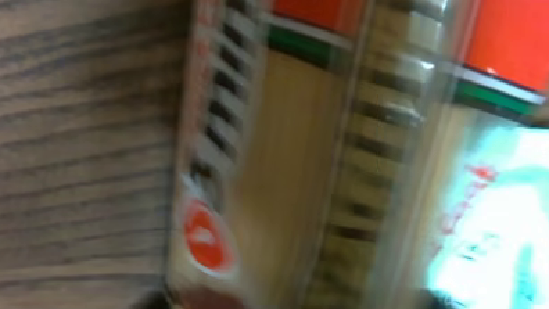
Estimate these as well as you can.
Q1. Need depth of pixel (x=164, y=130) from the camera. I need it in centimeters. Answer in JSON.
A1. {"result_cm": 12.5}

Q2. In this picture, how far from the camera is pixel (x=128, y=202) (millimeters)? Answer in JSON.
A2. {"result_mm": 133}

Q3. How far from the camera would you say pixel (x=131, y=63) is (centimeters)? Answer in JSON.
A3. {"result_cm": 11.9}

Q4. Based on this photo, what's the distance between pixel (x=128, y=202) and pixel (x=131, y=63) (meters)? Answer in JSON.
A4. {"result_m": 0.041}

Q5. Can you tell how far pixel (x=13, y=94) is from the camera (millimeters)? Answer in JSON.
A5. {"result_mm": 121}

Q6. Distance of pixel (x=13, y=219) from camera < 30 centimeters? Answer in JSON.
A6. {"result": true}

